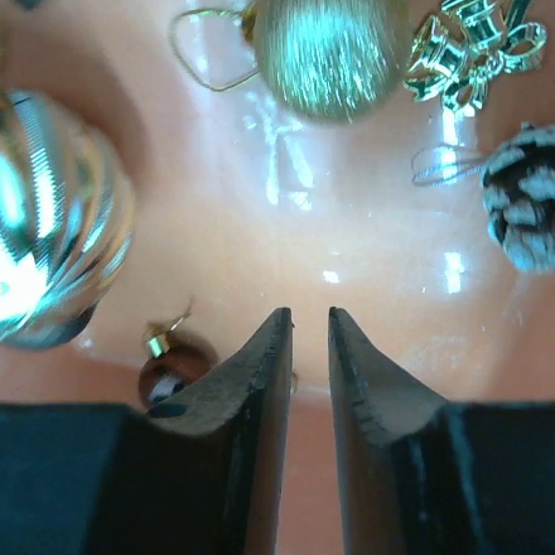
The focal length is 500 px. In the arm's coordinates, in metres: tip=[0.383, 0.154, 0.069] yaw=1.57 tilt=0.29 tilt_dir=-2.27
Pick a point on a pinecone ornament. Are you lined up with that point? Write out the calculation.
Pinecone ornament: pixel (553, 182)
Going straight down, the gripper lands at: (335, 230)
Offset right in the picture ≈ 0.060 m
Offset up in the picture ≈ 0.046 m
Picture right, in the arm's axes = (cos(yaw), sin(yaw)) = (cos(1.57), sin(1.57)) = (0.001, 1.000)
Picture up, in the arm's axes = (-sin(yaw), cos(yaw)) = (-1.000, 0.001)
Move = offset right × picture right + offset up × picture up = 0.060 × (0.001, 1.000) + 0.046 × (-1.000, 0.001) = (-0.046, 0.060) m
Goal = tip + move = (0.383, 0.154) + (-0.046, 0.060) = (0.337, 0.214) m
Distance to move = √((-0.046)² + 0.060²) = 0.076 m
Lined up (within 0.02 m)? 0.076 ≥ 0.02, so no
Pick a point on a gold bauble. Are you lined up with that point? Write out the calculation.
Gold bauble: pixel (331, 37)
Going straight down, the gripper lands at: (335, 230)
Offset right in the picture ≈ 0.004 m
Offset up in the picture ≈ 0.078 m
Picture right, in the arm's axes = (cos(yaw), sin(yaw)) = (cos(1.57), sin(1.57)) = (0.001, 1.000)
Picture up, in the arm's axes = (-sin(yaw), cos(yaw)) = (-1.000, 0.001)
Move = offset right × picture right + offset up × picture up = 0.004 × (0.001, 1.000) + 0.078 × (-1.000, 0.001) = (-0.078, 0.004) m
Goal = tip + move = (0.383, 0.154) + (-0.078, 0.004) = (0.305, 0.158) m
Distance to move = √((-0.078)² + 0.004²) = 0.078 m
Lined up (within 0.02 m)? 0.078 ≥ 0.02, so no
